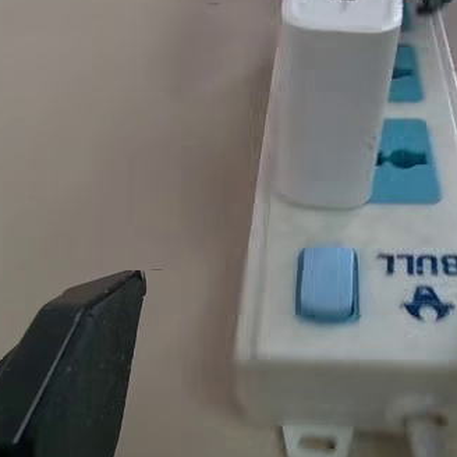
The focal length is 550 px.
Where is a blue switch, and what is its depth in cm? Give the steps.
Pixel: (326, 282)
Edge pixels: (296, 284), (357, 284)
Span in pixels = 357 - 296 = 61 px
True span ~ 1.2 cm
Distance from the camera = focal length * true span / span in pixels = 550 * 1.2 / 61 = 10.8 cm
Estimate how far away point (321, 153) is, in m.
0.115
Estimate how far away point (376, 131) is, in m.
0.112
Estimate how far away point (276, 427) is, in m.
0.122
